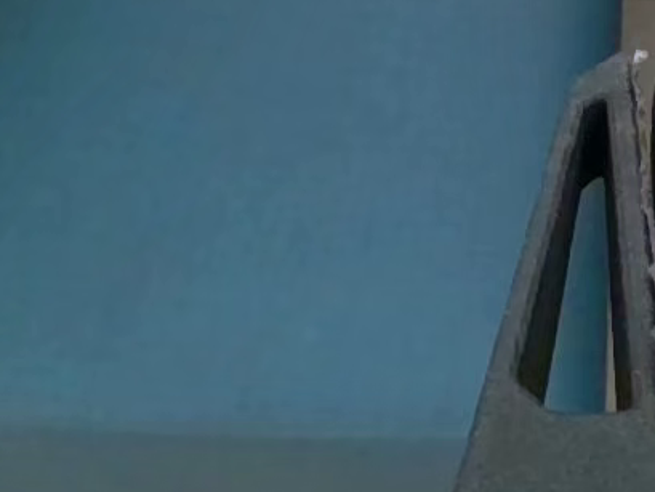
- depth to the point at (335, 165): 27.1 in
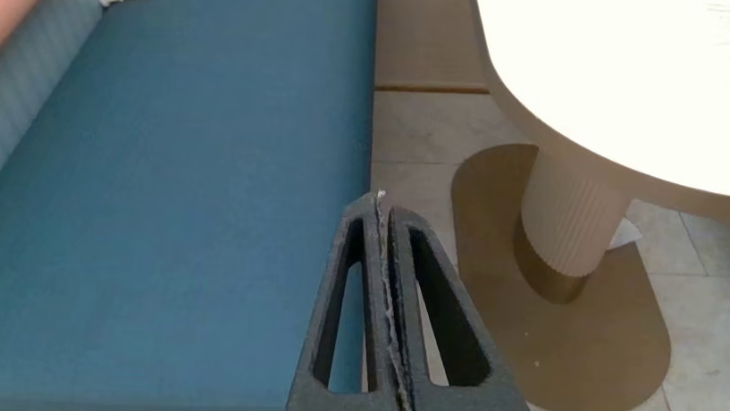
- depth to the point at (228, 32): 40.4 in
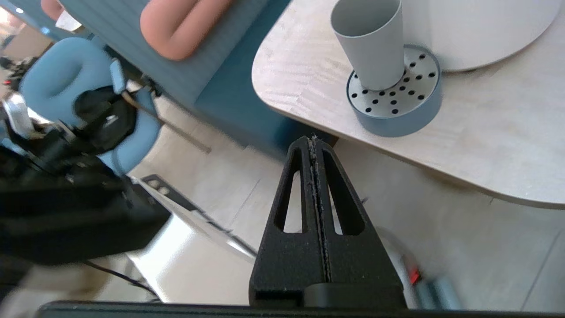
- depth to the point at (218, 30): 46.9 in
